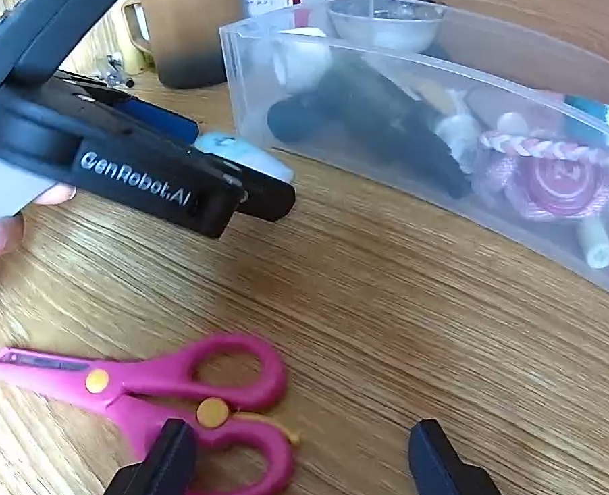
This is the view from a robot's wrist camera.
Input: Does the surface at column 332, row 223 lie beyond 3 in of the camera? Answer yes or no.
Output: Yes.
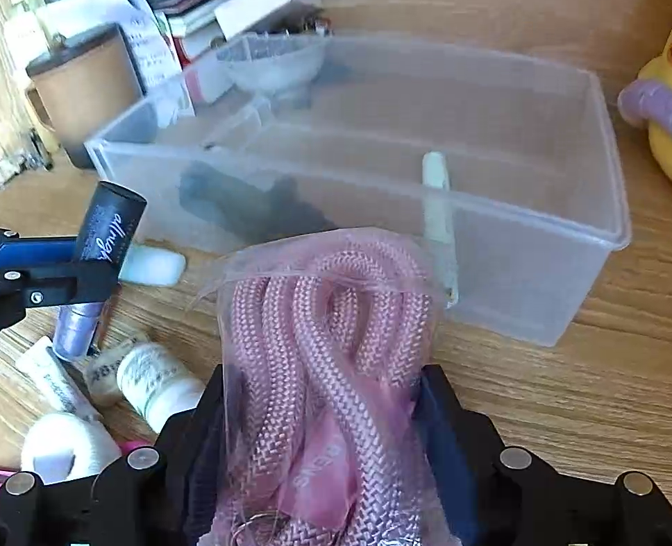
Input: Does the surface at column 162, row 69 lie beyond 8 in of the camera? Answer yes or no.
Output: Yes.
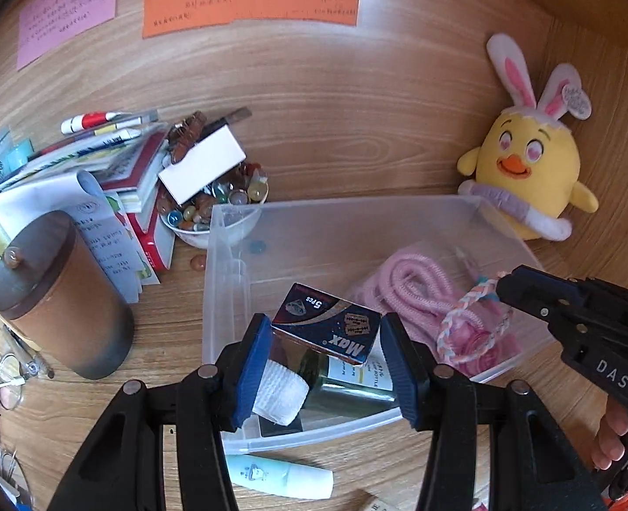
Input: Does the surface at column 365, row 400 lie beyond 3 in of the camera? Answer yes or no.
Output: Yes.
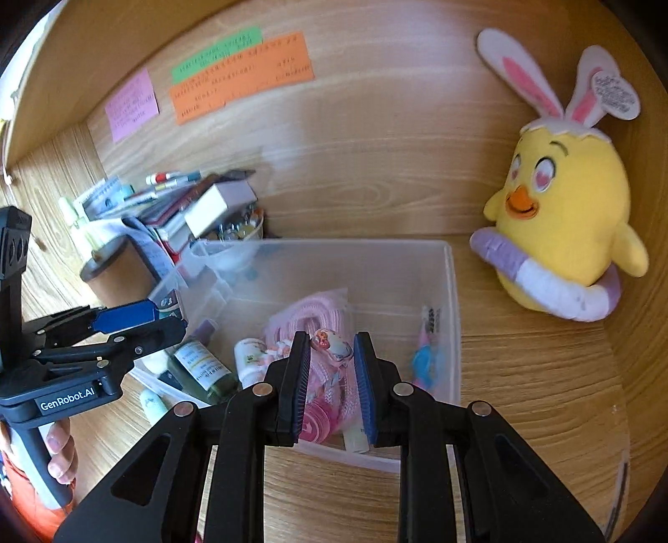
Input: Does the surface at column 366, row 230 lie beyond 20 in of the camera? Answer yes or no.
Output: No.
